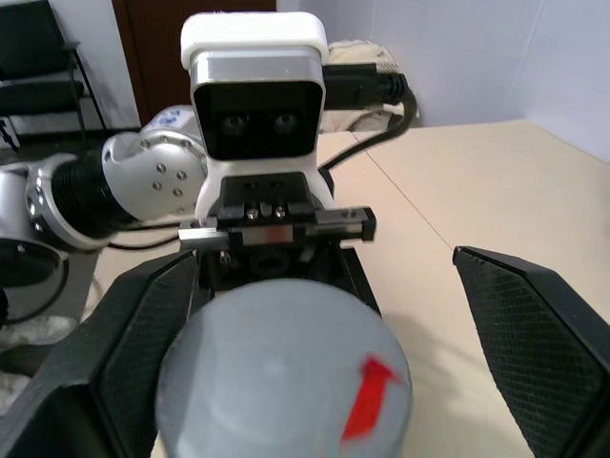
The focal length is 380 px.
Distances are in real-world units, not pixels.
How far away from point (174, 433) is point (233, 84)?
8.9 centimetres

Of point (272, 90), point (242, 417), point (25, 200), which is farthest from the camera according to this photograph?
point (25, 200)

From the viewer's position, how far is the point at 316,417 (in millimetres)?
63

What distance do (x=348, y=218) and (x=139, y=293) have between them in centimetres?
8.6

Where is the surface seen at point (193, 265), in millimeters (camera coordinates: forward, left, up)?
(93, 25, -11)

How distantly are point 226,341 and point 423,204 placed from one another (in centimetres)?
46.7

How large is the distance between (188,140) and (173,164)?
0.052 feet

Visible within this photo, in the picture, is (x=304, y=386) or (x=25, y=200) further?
(x=25, y=200)

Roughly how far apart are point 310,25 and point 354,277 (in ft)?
0.28

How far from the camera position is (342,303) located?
80 mm

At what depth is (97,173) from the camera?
0.715ft

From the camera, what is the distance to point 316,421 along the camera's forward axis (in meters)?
0.06

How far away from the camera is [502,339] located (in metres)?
0.08

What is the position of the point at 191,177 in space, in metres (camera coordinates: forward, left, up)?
(0.215, 0.059, 0.026)

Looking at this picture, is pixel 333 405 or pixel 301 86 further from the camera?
pixel 301 86

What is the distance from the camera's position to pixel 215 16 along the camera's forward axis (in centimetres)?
11.0

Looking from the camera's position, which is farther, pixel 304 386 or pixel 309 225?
pixel 309 225

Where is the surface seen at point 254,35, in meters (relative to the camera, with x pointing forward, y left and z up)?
(0.109, 0.012, 0.055)

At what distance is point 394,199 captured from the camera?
50.4 cm

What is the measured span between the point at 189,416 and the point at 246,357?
14 mm

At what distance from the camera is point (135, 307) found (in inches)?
2.55

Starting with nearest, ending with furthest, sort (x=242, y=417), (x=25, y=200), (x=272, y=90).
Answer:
1. (x=242, y=417)
2. (x=272, y=90)
3. (x=25, y=200)

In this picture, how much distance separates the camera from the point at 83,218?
0.747ft
